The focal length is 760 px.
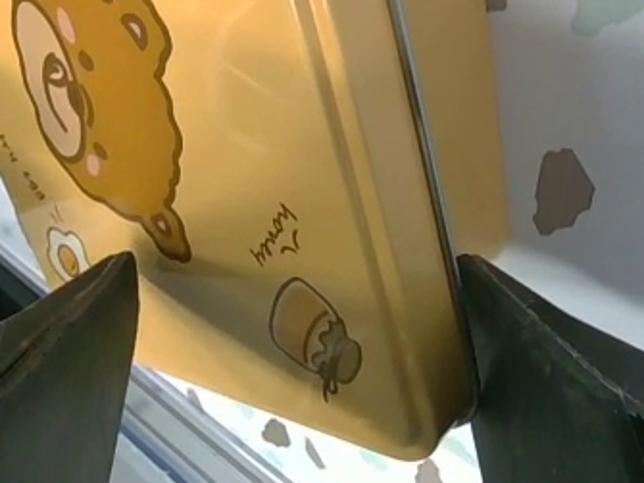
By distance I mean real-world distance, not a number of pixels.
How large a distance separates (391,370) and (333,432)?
25mm

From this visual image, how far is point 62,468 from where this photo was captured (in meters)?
0.105

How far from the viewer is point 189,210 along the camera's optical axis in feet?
0.425

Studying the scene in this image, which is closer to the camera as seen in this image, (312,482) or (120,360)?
(120,360)

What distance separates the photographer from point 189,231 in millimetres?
133

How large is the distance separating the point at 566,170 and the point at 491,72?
0.024 metres

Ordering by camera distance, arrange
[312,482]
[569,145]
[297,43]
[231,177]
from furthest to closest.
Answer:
[312,482], [569,145], [231,177], [297,43]

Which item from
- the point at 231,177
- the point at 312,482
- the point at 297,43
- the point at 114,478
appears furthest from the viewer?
the point at 114,478

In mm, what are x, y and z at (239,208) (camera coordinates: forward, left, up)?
(120, 13, 5)

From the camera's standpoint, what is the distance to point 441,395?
0.124 meters

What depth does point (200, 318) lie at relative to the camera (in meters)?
0.146

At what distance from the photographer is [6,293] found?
413 millimetres

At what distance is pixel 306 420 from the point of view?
0.140m

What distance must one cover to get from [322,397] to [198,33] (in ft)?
0.212

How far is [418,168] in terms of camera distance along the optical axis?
0.111 metres

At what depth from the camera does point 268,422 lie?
0.288m

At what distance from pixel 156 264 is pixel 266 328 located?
28 millimetres

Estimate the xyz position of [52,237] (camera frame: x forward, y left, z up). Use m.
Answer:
(0.173, 0.062, 0.001)

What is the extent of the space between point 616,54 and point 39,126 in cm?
11.0

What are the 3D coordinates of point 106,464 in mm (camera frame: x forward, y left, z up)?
(128, 36, -37)

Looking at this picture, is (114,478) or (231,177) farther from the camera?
(114,478)

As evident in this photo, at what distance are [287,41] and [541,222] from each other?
8.3 centimetres

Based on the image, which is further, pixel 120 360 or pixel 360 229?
pixel 120 360
